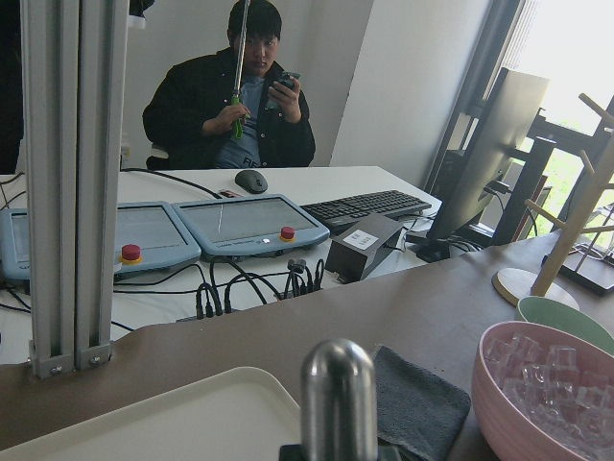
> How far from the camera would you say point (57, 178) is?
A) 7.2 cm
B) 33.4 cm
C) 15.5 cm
B)
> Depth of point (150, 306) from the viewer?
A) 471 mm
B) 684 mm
B)
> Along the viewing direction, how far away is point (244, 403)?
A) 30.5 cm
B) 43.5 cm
B)
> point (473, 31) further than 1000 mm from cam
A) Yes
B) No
A)
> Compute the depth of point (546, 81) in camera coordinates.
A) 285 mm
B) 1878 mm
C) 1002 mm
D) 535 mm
C)
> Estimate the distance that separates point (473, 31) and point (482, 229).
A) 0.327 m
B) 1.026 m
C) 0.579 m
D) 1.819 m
D)
